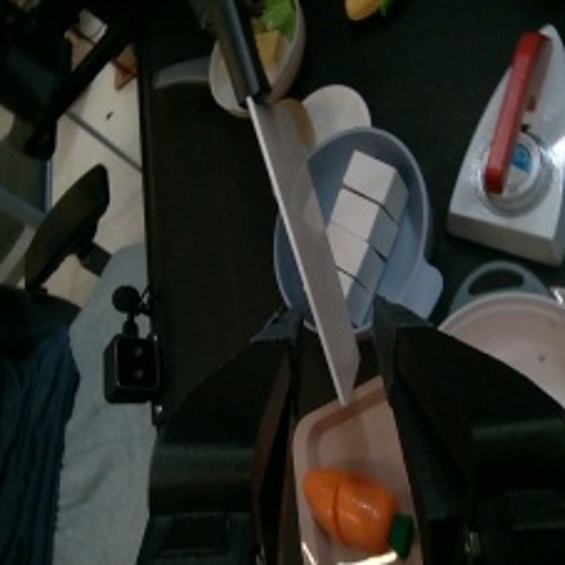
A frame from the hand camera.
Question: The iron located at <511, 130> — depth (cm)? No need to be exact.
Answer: About 21 centimetres.

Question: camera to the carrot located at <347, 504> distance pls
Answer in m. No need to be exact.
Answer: About 0.25 metres.

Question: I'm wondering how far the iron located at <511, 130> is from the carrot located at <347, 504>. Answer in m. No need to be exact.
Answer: About 0.19 metres.

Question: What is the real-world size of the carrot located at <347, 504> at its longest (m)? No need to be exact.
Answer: About 0.08 metres.

